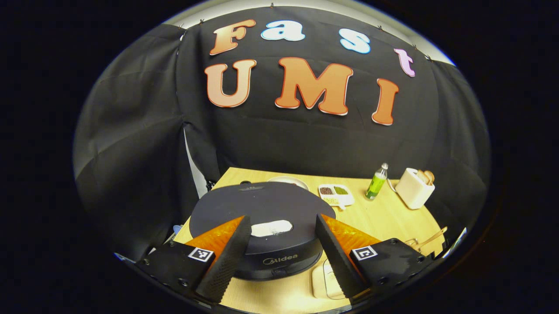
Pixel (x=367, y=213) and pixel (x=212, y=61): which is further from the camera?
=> Pixel (x=212, y=61) is the farther one.
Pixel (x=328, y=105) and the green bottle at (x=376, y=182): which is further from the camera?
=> Pixel (x=328, y=105) is the farther one.
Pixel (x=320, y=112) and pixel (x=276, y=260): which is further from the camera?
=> Pixel (x=320, y=112) is the farther one.
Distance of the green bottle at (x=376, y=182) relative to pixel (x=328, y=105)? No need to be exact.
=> Around 45 centimetres, point to point.
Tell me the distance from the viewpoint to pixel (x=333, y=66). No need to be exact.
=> I'd say 47 centimetres.
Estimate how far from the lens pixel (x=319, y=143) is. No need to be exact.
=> 68 centimetres, roughly.
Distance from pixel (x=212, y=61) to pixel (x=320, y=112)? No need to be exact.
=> About 70 centimetres.
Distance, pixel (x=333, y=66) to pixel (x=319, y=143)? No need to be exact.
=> Roughly 45 centimetres in a straight line.
